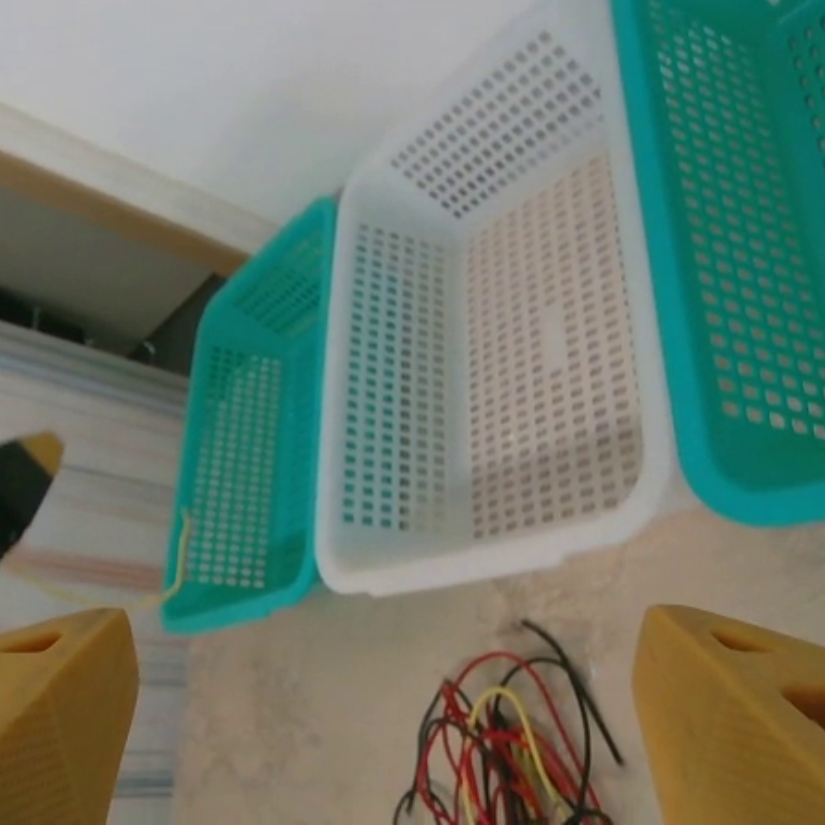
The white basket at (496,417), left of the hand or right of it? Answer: right
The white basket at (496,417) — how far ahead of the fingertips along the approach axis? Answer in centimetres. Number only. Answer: 39.1
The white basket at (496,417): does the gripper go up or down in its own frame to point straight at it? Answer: down
